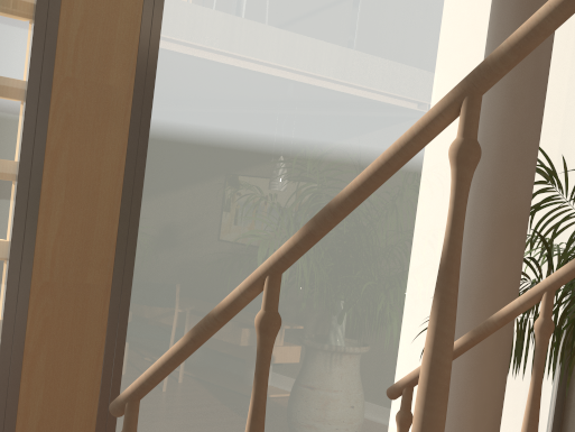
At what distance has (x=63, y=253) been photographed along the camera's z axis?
156 inches

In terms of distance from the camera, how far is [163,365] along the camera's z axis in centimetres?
210

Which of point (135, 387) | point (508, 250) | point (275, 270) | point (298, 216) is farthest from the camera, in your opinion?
point (298, 216)

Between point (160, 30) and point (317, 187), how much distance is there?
1.14 metres

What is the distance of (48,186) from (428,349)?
8.59 feet

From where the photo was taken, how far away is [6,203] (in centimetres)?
378

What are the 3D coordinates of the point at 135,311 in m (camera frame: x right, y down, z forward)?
(-0.64, 0.40, 4.21)

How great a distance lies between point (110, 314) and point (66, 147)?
2.34ft

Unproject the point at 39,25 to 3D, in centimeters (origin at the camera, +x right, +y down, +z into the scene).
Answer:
(-93, -71, 381)

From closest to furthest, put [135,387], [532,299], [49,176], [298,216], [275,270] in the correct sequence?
[275,270] < [135,387] < [532,299] < [49,176] < [298,216]

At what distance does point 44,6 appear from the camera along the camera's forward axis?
12.5 feet

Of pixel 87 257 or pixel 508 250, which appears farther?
pixel 87 257

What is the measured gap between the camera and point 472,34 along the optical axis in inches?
217

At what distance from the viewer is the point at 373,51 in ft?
16.4

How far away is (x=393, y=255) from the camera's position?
525cm

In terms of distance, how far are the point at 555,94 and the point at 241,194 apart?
249 centimetres

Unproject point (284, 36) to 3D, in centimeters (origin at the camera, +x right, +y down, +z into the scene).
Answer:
(-1, -82, 462)

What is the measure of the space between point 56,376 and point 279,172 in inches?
55.6

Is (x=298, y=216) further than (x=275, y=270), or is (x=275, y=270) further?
(x=298, y=216)

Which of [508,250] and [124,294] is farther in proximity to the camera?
[124,294]

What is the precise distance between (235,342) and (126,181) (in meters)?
0.97

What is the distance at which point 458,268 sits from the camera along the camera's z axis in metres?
1.56

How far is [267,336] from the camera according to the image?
1.87 m
